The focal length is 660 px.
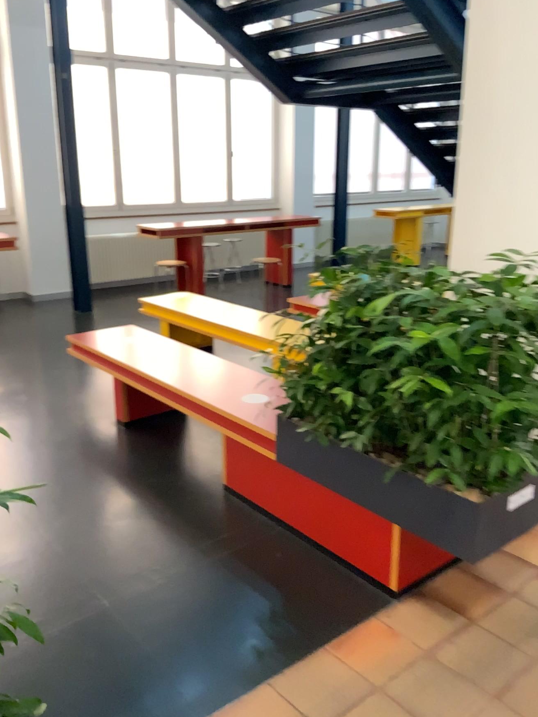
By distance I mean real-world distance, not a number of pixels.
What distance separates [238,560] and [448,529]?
95cm

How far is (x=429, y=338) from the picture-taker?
2088 millimetres

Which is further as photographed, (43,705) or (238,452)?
(238,452)

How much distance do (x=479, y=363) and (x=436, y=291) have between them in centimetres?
32

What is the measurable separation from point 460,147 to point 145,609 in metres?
2.38

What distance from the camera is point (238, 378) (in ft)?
11.6

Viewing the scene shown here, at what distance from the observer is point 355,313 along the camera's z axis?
2.42m

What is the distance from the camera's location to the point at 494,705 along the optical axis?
6.60 feet

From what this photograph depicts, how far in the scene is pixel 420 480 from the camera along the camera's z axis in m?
2.25

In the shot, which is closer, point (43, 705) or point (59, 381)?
point (43, 705)

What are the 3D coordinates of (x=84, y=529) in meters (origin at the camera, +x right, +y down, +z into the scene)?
(-0.82, 0.76, 2.94)

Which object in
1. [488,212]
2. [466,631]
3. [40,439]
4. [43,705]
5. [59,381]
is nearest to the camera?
[43,705]

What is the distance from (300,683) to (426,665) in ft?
1.39

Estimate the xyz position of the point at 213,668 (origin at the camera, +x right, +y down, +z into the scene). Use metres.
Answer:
(-0.18, 1.00, 2.15)

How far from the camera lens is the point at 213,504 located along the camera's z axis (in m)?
3.17

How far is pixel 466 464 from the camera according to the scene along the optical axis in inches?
83.7

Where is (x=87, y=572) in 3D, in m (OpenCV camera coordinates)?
(-0.72, 0.85, 2.64)

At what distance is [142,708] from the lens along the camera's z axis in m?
1.99

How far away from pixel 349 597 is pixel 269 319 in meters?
2.72

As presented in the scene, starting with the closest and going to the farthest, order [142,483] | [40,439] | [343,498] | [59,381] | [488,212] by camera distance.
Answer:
1. [343,498]
2. [488,212]
3. [142,483]
4. [40,439]
5. [59,381]

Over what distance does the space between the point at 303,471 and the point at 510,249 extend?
3.93 ft

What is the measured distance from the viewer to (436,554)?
8.75 feet

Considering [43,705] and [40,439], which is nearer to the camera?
[43,705]
